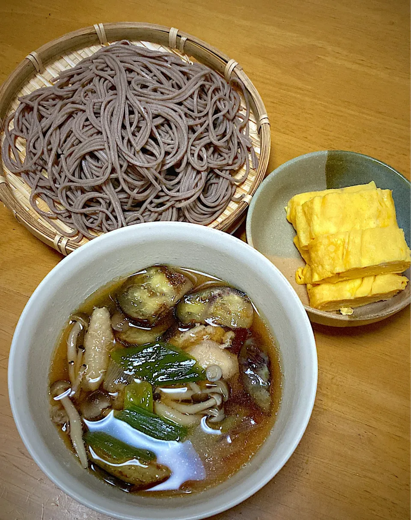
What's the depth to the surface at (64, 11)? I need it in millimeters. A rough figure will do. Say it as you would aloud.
Four hundred fifty-six millimetres
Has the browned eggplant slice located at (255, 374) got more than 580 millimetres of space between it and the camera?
No
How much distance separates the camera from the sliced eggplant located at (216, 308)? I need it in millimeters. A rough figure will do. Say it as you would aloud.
Three hundred forty-four millimetres
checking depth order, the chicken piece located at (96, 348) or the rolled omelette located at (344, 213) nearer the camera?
The chicken piece
